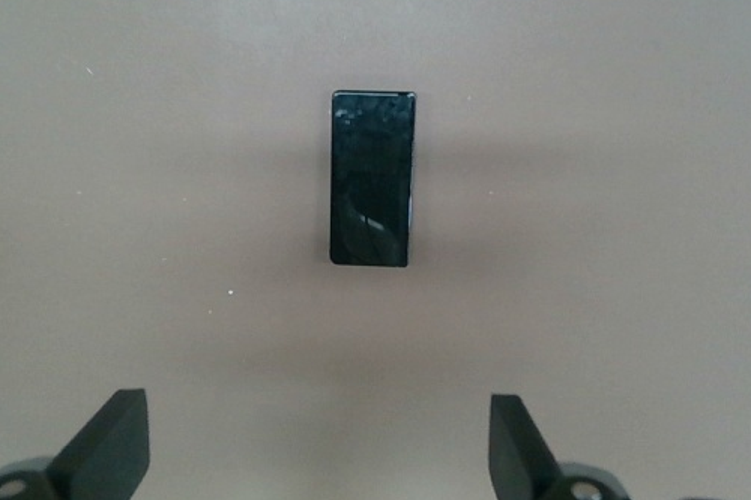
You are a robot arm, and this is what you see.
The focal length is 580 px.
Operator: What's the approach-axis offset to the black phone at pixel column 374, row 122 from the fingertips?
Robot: 347 mm
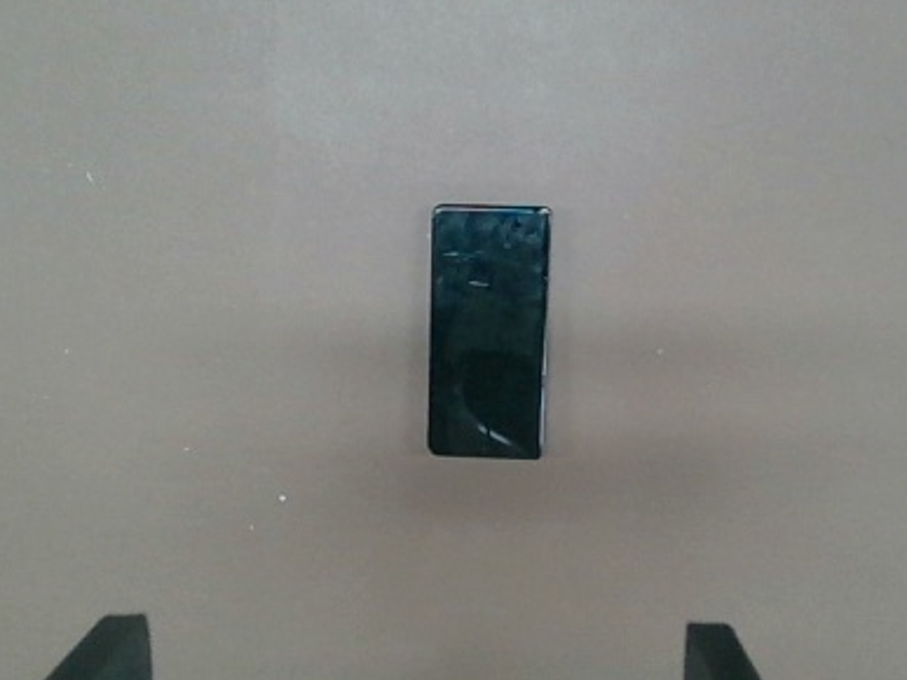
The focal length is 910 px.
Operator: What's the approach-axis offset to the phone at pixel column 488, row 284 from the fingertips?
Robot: 396 mm
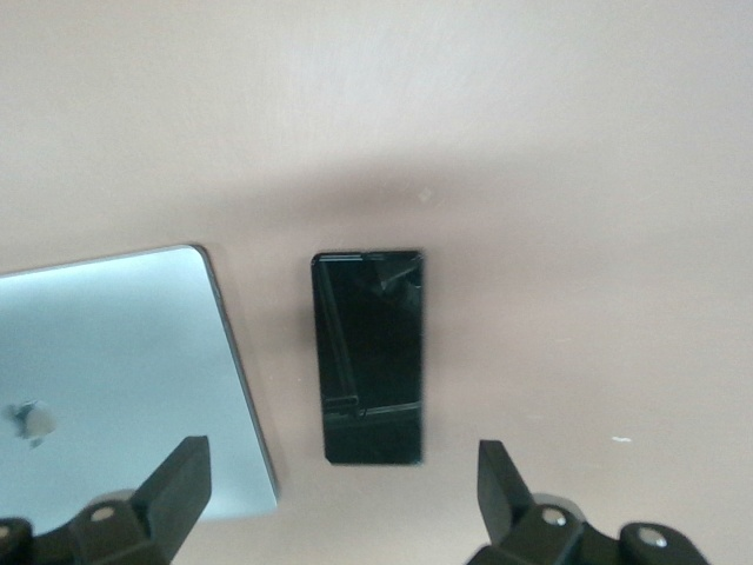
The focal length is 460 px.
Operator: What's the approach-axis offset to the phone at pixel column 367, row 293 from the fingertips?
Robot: 136 mm
